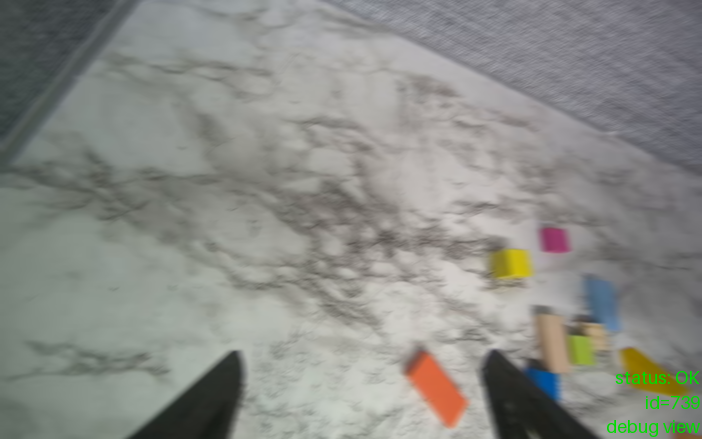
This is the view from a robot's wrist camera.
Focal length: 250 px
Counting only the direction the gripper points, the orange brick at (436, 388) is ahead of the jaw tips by 8.7 cm.
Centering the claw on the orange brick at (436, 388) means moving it 7.6 cm to the right and 15.5 cm down.
